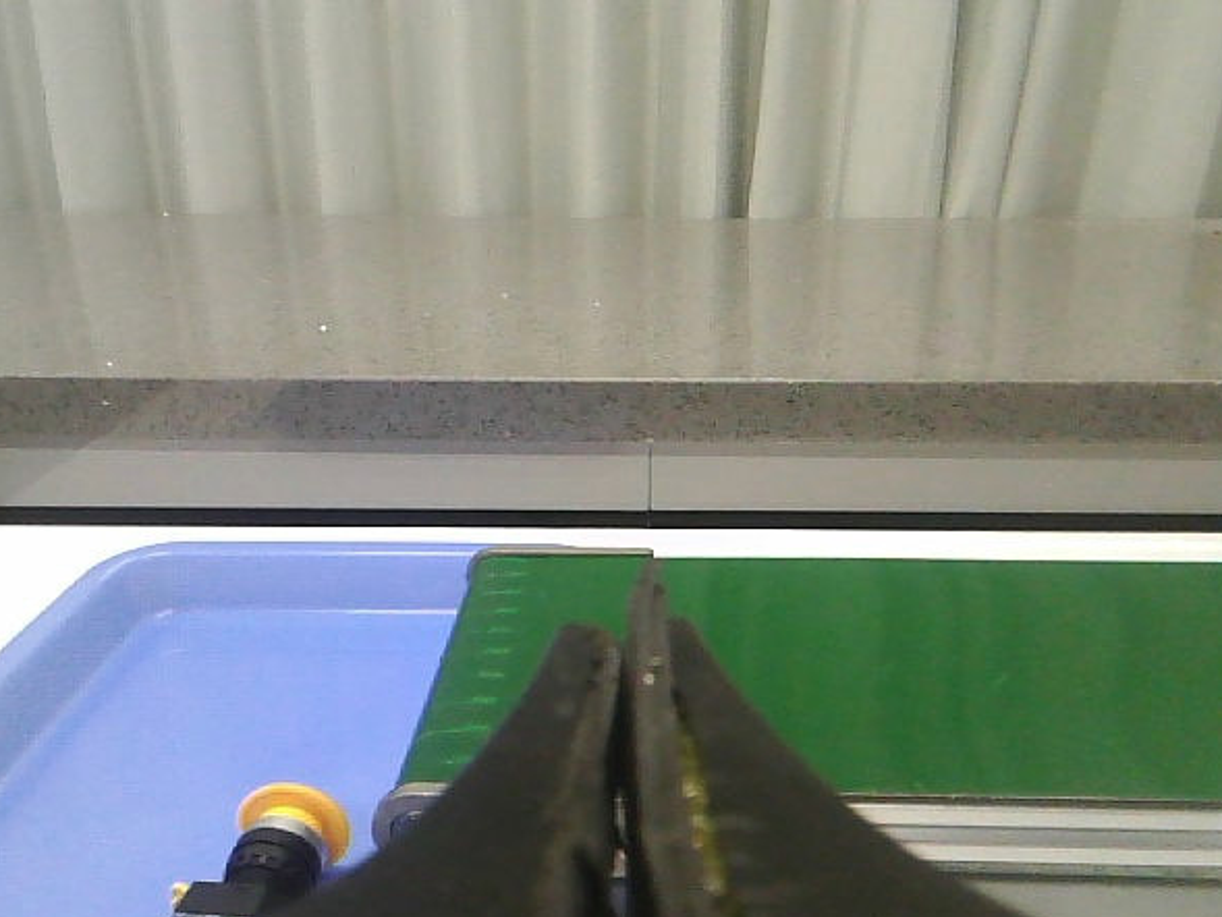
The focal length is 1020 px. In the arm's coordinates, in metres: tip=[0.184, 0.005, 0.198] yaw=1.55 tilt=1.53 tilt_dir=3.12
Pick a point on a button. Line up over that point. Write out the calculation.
Button: at (268, 841)
Spot straight below the gripper: below the image
Error right in the image: about -0.108 m
Error up in the image: about 0.165 m
Image right, in the arm's axes = (cos(yaw), sin(yaw)) = (cos(1.55), sin(1.55)) = (0.021, 1.000)
Image up, in the arm's axes = (-sin(yaw), cos(yaw)) = (-1.000, 0.021)
Move = error right * image right + error up * image up = -0.108 * (0.021, 1.000) + 0.165 * (-1.000, 0.021) = (-0.167, -0.105) m
Target = tip + move = (0.184, 0.005) + (-0.167, -0.105) = (0.017, -0.100) m
Length of the move = sqrt((-0.167)^2 + (-0.105)^2) = 0.197 m
Lined up already (within 0.02 m)? 0.197 >= 0.02, so no
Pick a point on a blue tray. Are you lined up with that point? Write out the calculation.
Blue tray: at (79, 685)
Spot straight below the gripper: below the image
Error right in the image: about -0.229 m
Error up in the image: about 0.286 m
Image right, in the arm's axes = (cos(yaw), sin(yaw)) = (cos(1.55), sin(1.55)) = (0.021, 1.000)
Image up, in the arm's axes = (-sin(yaw), cos(yaw)) = (-1.000, 0.021)
Move = error right * image right + error up * image up = -0.229 * (0.021, 1.000) + 0.286 * (-1.000, 0.021) = (-0.291, -0.223) m
Target = tip + move = (0.184, 0.005) + (-0.291, -0.223) = (-0.107, -0.218) m
Length of the move = sqrt((-0.291)^2 + (-0.223)^2) = 0.367 m
Lined up (within 0.02 m)? 0.367 >= 0.02, so no
